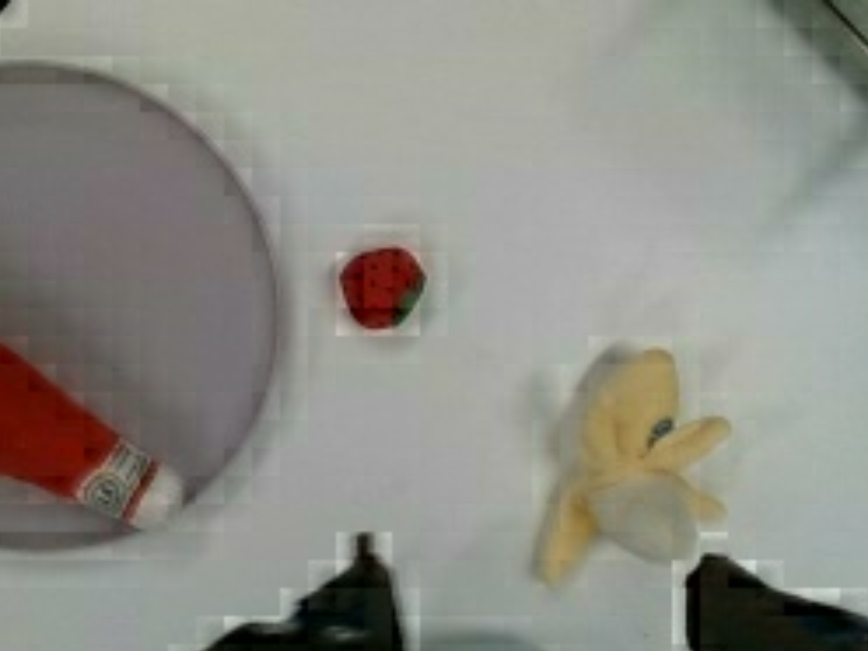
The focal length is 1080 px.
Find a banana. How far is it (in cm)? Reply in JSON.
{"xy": [628, 463], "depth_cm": 56.6}
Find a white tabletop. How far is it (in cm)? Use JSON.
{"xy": [558, 173], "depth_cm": 58.1}
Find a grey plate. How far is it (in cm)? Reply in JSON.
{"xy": [106, 194], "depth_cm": 57.9}
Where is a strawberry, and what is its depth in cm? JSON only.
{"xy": [383, 285], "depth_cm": 57.4}
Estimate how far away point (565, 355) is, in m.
0.580
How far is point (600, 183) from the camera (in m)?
0.581
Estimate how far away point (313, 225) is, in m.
0.582
